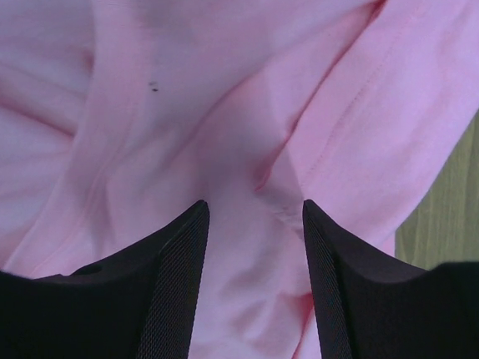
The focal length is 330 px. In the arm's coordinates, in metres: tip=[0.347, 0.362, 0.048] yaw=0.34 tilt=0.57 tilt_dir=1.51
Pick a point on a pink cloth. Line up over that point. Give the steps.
Pink cloth: pixel (328, 83)
Spot straight below the gripper: (249, 196)
Offset right in the image ~ 0.039 m
Offset up in the image ~ 0.052 m
Image right, in the arm's axes = (cos(yaw), sin(yaw)) = (cos(0.34), sin(0.34)) = (0.943, 0.333)
Image up, in the arm's axes = (-sin(yaw), cos(yaw)) = (-0.333, 0.943)
Move = offset right * image right + offset up * image up = 0.039 * (0.943, 0.333) + 0.052 * (-0.333, 0.943) = (0.019, 0.062) m
New position = tip + move = (0.347, 0.362) + (0.019, 0.062) = (0.366, 0.424) m
Distance to move = sqrt(0.019**2 + 0.062**2) = 0.065 m
Lined up already (within 0.02 m)? 0.065 >= 0.02, so no
